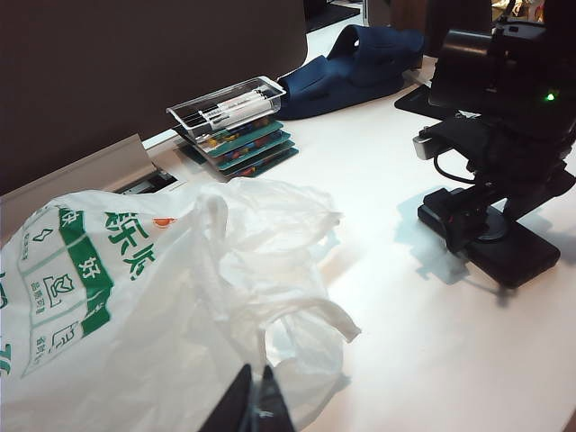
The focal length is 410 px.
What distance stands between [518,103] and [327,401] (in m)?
0.28

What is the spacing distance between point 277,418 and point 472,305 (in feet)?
1.20

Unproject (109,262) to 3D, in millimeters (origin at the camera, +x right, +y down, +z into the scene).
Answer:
(-143, 35, 314)

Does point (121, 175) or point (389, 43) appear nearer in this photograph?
point (121, 175)

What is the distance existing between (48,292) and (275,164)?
0.39m

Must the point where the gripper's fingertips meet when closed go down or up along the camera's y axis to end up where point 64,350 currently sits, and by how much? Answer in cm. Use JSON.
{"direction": "down", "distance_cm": 4.9}

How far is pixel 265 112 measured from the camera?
653 mm

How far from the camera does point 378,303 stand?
41.2 centimetres

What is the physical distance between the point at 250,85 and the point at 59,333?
1.685 feet

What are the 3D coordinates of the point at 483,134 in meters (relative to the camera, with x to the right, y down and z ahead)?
(0.185, -0.081, 0.405)

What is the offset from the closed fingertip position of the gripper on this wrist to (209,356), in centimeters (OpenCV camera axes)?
(-5.5, 6.6, 21.1)

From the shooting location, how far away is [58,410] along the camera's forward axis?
9.91 inches

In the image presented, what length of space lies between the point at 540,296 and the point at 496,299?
1.58 inches

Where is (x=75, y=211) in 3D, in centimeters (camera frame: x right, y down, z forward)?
(-18.1, -0.5, 33.8)

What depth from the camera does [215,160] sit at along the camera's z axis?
2.008 ft

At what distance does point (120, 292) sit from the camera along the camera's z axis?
11.28 inches

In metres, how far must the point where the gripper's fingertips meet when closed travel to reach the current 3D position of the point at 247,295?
0.15

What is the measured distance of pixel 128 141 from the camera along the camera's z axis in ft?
2.16

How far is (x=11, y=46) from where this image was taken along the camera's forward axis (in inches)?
20.96

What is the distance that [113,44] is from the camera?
0.61 meters

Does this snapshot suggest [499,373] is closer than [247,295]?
No

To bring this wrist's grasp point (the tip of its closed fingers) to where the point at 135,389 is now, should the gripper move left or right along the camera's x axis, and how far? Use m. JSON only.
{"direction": "left", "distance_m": 0.095}

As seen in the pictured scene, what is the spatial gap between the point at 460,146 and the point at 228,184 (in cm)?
26.7

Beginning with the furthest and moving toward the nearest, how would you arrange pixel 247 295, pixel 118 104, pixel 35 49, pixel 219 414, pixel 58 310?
pixel 118 104 → pixel 35 49 → pixel 58 310 → pixel 247 295 → pixel 219 414

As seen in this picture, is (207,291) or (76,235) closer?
(207,291)

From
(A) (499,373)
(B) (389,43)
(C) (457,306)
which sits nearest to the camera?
(A) (499,373)

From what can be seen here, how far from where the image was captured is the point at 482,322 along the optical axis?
38.0 centimetres
